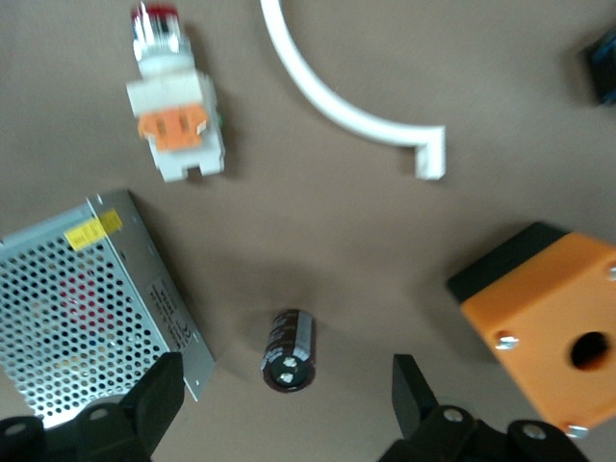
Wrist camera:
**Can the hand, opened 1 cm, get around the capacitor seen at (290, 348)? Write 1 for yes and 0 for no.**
0

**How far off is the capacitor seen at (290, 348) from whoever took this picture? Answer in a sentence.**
From where the picture was taken, the capacitor seen at (290, 348) is about 7.7 in away.

